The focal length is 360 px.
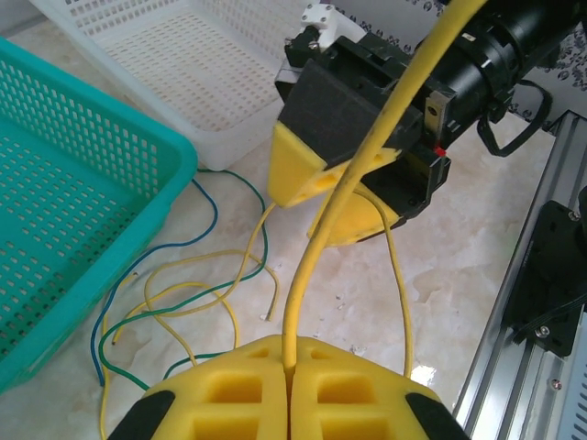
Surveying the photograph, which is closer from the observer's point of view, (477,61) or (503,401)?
(477,61)

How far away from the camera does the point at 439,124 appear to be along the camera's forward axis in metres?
0.182

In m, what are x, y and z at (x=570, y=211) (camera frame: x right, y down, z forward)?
(0.366, -0.015, 0.461)

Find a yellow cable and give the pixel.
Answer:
[312,257]

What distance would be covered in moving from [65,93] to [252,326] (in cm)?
28.0

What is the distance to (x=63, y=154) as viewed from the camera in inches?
15.73

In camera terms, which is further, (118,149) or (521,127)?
(521,127)

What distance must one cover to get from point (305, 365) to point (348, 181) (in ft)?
0.127

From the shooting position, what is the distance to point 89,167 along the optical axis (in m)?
0.394

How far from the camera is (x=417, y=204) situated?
9.71 inches

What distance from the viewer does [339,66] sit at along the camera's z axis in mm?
178

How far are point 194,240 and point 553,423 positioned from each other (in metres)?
0.392

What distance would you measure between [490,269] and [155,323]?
368 mm

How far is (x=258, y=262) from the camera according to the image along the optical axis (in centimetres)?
37.9

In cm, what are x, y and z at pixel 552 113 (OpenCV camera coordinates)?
(44.0, -18.2, 59.2)

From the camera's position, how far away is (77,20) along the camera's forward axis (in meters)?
0.468

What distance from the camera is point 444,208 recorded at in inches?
17.62

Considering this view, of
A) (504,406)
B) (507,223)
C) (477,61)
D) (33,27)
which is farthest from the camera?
(33,27)
